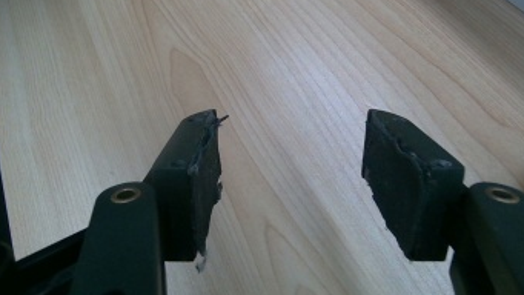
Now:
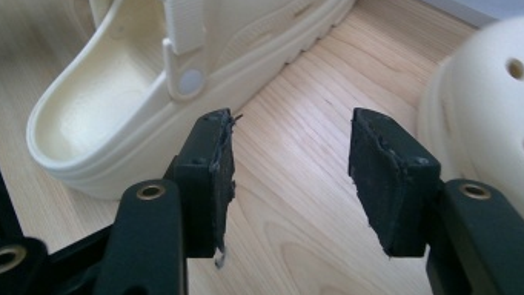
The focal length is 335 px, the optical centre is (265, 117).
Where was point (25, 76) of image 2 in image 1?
[39, 17]
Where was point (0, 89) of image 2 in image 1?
[9, 28]
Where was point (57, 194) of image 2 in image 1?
[53, 177]
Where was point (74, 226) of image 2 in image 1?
[66, 223]
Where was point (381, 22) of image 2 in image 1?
[489, 50]
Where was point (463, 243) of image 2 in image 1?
on the gripper
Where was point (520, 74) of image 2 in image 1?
out of view
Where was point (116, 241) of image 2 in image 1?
on the gripper
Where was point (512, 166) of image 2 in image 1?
out of view
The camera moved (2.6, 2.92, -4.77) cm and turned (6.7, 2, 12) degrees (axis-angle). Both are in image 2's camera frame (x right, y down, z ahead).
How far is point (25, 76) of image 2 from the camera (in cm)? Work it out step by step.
In image 1: (39, 17)
Lens distortion: small
With the camera's turn undone = (39, 17) rotated by (-6.7, -2, -12) degrees = (14, 106)
Shift in y = 106 − 76 = 30 px
Pixels from centre = 106 − 117 = -11 px
Depth = (focal length × move down − pixels from centre × move ahead) / shift = (335 × 2.92 − (-11) × (-4.77)) / 30 = (978.2 − 52.47) / 30 = 925.73 / 30 = 30.9 cm
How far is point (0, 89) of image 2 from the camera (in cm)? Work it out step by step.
In image 1: (9, 28)
Lens distortion: small
With the camera's turn undone = (9, 28) rotated by (-6.7, -2, -12) degrees = (-15, 123)
Shift in y = 123 − 89 = 34 px
Pixels from centre = 123 − 117 = 6 px
Depth = (focal length × move down − pixels from centre × move ahead) / shift = (335 × 2.92 − 6 × (-4.77)) / 34 = (978.2 − (-28.62)) / 34 = 1006.82 / 34 = 29.6 cm
